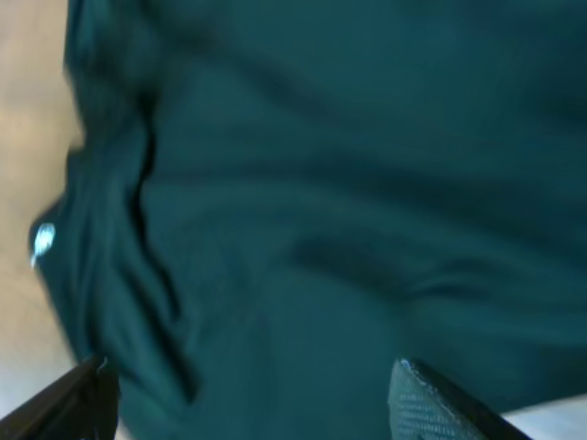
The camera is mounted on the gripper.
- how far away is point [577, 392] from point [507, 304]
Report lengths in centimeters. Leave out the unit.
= 3.7
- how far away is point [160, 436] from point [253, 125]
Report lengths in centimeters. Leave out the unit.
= 20.6
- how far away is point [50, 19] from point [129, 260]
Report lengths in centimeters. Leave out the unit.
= 36.2
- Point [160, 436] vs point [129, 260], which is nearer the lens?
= point [160, 436]
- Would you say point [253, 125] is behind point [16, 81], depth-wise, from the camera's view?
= No
